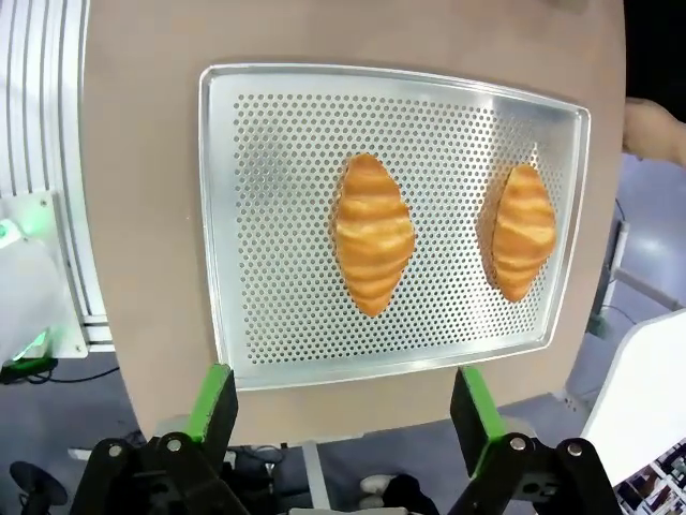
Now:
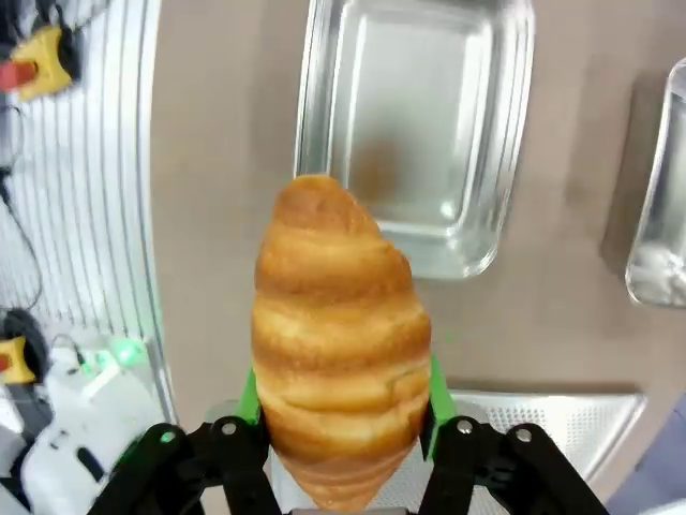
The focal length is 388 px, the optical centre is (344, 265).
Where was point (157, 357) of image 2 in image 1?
[63, 212]
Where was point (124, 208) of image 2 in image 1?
[44, 43]
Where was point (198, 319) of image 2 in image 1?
[124, 39]
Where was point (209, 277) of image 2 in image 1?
out of view
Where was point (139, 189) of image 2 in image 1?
[62, 20]
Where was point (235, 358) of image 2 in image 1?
[159, 76]
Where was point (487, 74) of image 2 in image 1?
out of view
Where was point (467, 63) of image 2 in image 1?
out of view
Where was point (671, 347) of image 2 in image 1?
[591, 66]
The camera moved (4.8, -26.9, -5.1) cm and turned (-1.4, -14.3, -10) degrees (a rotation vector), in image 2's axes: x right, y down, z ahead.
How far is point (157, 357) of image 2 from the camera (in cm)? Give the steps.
Match in image 1: (63, 212)
Lens distortion: too large to triangulate
Depth ≈ 53.0 cm
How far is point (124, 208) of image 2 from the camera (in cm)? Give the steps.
Match in image 1: (44, 43)
Lens distortion: too large to triangulate
Depth ≈ 44.1 cm
